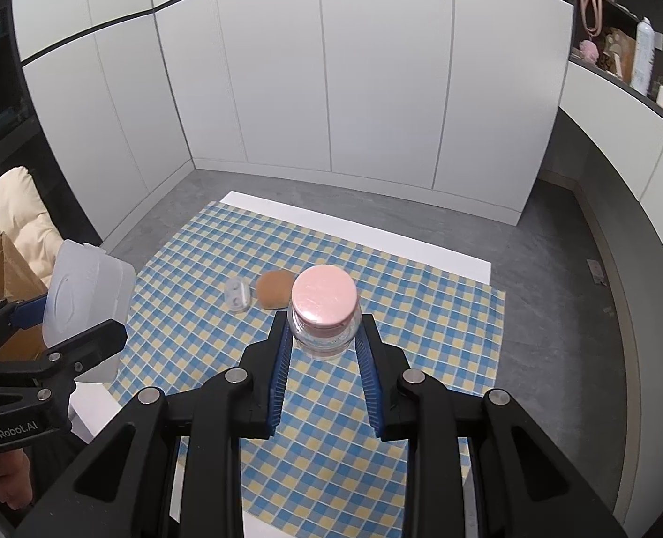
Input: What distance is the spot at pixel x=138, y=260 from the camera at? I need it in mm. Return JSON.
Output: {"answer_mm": 1109}
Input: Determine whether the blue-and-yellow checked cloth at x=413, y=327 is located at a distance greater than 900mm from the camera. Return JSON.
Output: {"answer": false}
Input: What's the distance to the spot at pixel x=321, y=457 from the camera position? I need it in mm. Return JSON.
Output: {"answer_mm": 275}
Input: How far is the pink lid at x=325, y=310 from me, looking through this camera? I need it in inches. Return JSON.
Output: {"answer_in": 3.6}
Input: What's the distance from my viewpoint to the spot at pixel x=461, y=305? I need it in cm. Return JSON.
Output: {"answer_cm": 39.5}
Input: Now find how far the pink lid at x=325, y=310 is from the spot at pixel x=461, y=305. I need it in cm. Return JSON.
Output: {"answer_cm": 36.2}
